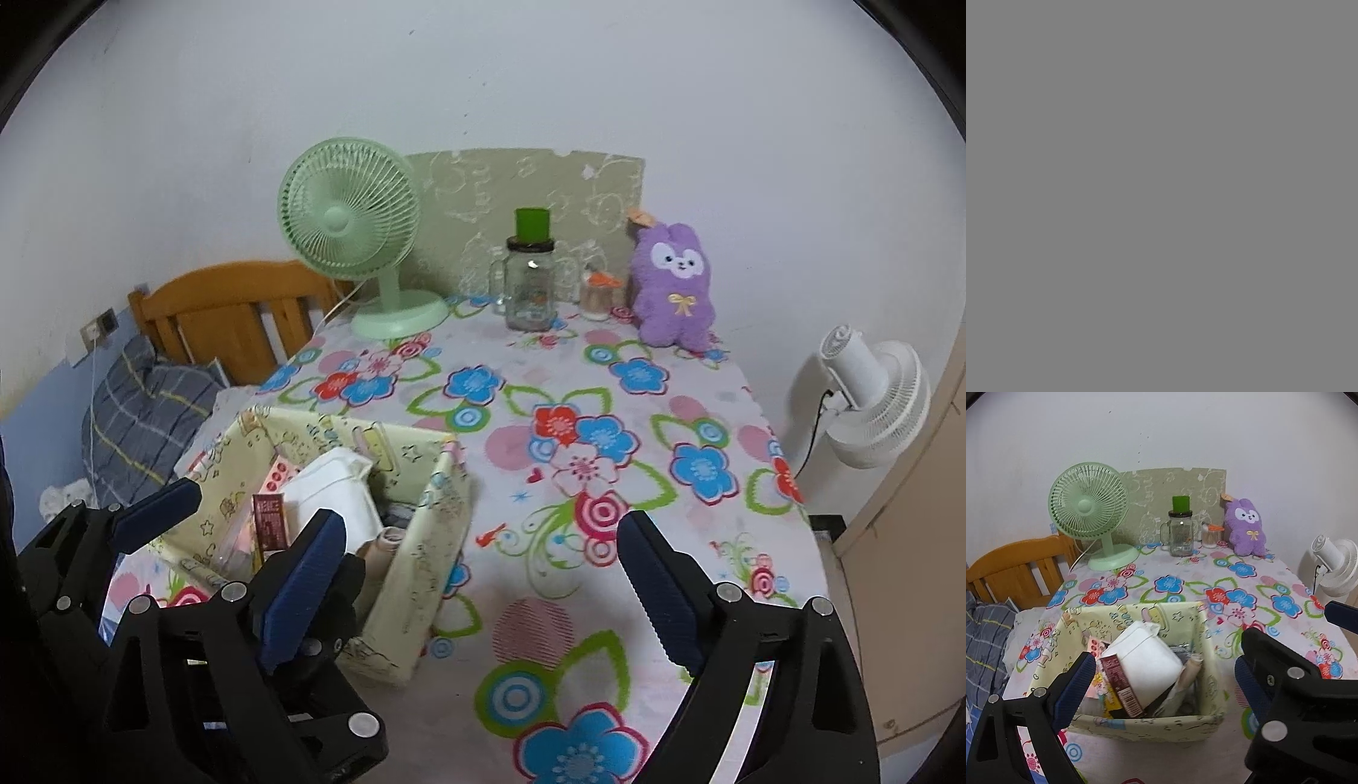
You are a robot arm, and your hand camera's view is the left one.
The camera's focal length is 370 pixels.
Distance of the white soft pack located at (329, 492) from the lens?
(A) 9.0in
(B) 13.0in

(A)

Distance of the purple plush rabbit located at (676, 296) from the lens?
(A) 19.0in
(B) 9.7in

(A)

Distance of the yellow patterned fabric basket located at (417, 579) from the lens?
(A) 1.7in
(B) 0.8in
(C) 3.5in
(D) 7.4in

(D)

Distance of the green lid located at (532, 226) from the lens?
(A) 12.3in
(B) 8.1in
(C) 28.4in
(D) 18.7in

(D)

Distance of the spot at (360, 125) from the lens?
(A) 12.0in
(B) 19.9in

(B)

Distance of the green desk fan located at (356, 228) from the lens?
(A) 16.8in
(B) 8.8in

(A)

